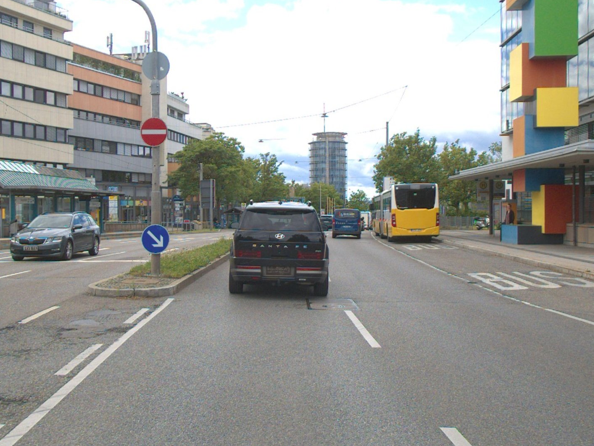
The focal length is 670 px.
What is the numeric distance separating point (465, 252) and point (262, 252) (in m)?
17.6

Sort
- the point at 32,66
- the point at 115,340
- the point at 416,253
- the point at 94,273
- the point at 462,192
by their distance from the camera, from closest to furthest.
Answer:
1. the point at 115,340
2. the point at 94,273
3. the point at 416,253
4. the point at 462,192
5. the point at 32,66

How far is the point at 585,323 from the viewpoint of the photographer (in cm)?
1011

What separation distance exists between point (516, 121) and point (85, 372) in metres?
28.6

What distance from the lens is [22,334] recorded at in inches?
330

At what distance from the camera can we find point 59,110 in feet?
245

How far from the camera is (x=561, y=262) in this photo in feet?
63.8

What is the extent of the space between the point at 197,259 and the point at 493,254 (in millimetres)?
12738

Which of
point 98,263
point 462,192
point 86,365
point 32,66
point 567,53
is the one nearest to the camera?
point 86,365

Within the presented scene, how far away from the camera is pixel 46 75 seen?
239 feet

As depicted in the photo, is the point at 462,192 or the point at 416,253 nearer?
the point at 416,253

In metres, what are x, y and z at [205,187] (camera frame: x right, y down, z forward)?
(-10.18, -3.75, 74.51)

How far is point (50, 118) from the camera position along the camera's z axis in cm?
7342

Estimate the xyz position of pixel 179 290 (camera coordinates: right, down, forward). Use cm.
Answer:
(-224, 122, 1283)

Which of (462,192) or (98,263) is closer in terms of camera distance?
(98,263)

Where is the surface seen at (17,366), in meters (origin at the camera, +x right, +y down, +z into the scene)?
(-2.83, 1.38, 6.71)

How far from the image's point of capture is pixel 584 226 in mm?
28071

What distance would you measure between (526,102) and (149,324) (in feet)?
86.5

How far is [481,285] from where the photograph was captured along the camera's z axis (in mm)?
15758

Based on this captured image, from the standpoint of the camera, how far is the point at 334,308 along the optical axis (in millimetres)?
11365

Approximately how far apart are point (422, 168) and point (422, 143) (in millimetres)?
2052

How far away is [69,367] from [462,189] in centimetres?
6153

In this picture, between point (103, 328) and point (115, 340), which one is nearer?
point (115, 340)
